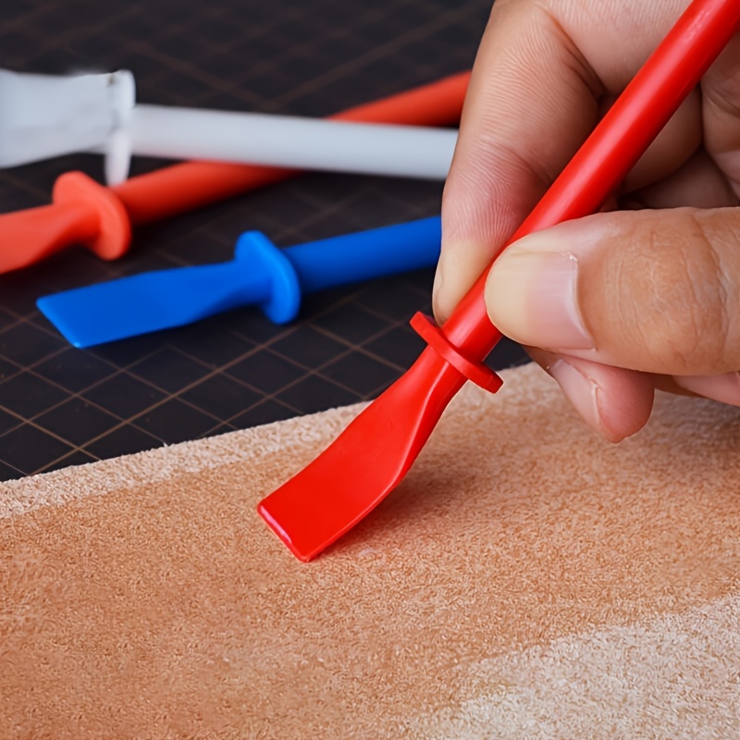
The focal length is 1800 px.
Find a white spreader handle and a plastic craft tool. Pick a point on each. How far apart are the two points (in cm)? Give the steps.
White spreader handle: pixel (289, 141), depth ≈ 39.6 cm
Plastic craft tool: pixel (240, 283), depth ≈ 35.9 cm
Offset in the image plane ≈ 3.4 cm
Depth offset = 39.6 − 35.9 = 3.7 cm
Distance = √(offset in the image plane² + depth offset²) = √(3.4² + 3.7²) = 5.0 cm
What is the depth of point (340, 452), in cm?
31.1
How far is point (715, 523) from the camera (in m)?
0.315
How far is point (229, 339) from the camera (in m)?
0.358
